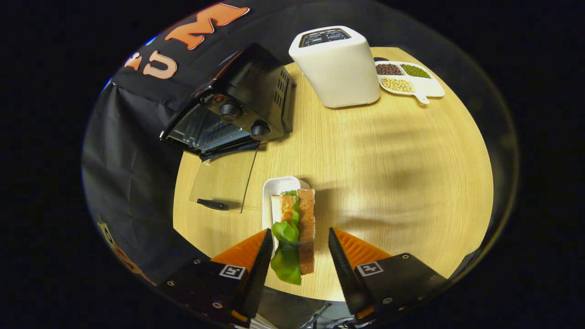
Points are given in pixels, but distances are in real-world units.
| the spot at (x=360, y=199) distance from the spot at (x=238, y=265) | 19 centimetres |
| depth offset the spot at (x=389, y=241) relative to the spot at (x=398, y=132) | -4 centimetres |
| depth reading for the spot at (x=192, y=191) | 44 centimetres |
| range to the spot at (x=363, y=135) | 24 centimetres |
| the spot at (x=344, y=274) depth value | 7 centimetres |
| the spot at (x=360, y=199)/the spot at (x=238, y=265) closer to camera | The spot at (x=238, y=265) |
